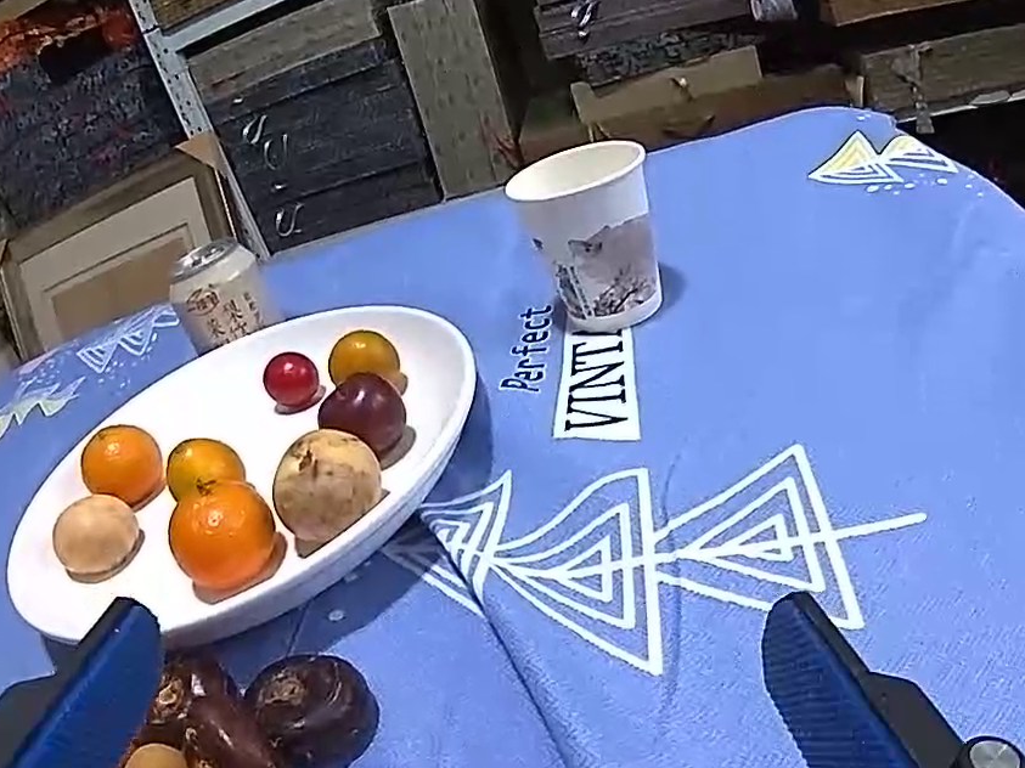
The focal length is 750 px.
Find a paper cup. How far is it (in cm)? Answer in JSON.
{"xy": [579, 201], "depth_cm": 34.5}
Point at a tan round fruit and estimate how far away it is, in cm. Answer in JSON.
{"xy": [99, 536], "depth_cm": 32.9}
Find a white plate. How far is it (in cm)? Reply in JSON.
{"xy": [214, 399], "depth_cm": 44.6}
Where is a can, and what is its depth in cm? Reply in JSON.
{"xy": [220, 294], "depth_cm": 45.4}
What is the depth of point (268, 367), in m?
0.41
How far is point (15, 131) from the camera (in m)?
1.47
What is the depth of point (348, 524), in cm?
28.6
